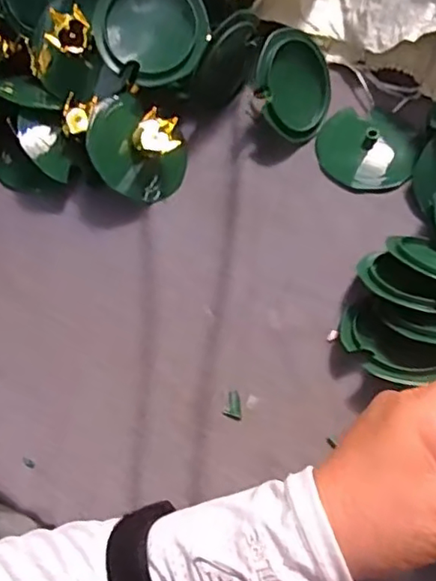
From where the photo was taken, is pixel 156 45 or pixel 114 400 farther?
pixel 156 45

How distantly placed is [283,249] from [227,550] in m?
0.217

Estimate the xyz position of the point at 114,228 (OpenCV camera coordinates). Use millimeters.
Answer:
(-74, -44, 421)

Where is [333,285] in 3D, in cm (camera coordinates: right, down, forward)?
(7.9, -0.3, 39.4)

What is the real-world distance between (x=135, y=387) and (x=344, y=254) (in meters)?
0.170

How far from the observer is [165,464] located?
34.3 centimetres

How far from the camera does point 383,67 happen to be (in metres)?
0.463

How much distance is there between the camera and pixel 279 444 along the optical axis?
345mm

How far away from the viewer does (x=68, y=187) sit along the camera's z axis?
0.435m

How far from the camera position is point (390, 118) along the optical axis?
45.5cm

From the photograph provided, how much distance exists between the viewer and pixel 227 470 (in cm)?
33.8

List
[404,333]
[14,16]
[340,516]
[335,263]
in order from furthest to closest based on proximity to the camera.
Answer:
[14,16]
[335,263]
[404,333]
[340,516]

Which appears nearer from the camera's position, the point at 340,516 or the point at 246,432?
the point at 340,516

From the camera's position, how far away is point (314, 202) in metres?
0.425

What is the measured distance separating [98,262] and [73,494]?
0.155m

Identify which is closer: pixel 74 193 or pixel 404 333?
pixel 404 333

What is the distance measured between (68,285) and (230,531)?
20.9 cm

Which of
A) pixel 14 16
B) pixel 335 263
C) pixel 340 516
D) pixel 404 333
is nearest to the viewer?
pixel 340 516

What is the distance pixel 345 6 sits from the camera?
48.0 cm

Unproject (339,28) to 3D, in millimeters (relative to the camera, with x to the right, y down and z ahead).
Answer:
(99, -212, 478)

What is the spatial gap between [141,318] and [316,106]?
0.212m

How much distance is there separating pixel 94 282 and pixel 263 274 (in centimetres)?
11.4

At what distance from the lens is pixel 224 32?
1.333ft
